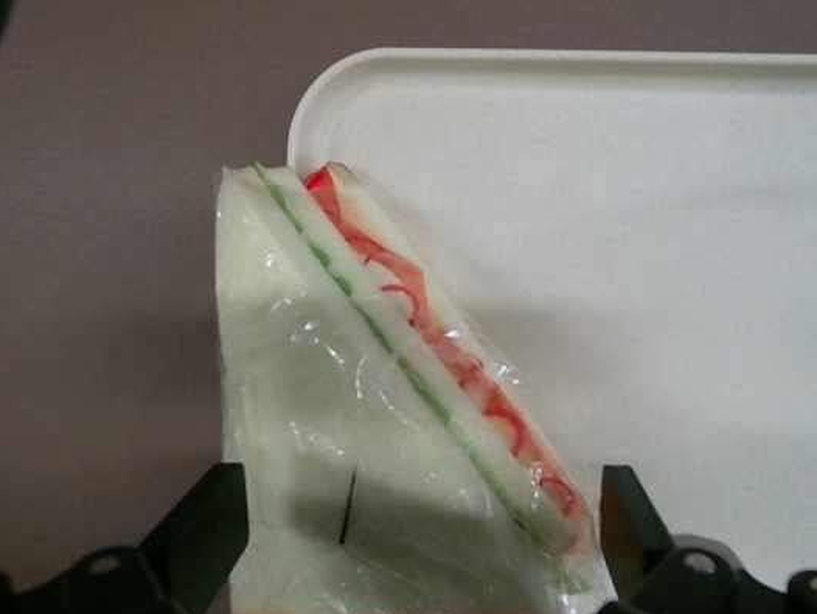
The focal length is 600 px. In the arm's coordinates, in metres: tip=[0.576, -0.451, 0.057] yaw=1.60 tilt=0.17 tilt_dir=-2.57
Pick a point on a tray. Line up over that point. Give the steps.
Tray: pixel (709, 247)
Where the gripper would land: (428, 473)
Error right in the picture ≈ 0.089 m
Error up in the picture ≈ 0.061 m
Picture right, in the arm's axes = (cos(yaw), sin(yaw)) = (cos(1.60), sin(1.60)) = (-0.029, 1.000)
Picture up, in the arm's axes = (-sin(yaw), cos(yaw)) = (-1.000, -0.029)
Move = error right × picture right + error up × picture up = 0.089 × (-0.029, 1.000) + 0.061 × (-1.000, -0.029) = (-0.064, 0.087) m
New position = tip + move = (0.576, -0.451) + (-0.064, 0.087) = (0.512, -0.364) m
Length of the move = √((-0.064)² + 0.087²) = 0.108 m
Lined up to begin with (within 0.02 m)? 0.108 ≥ 0.02, so no
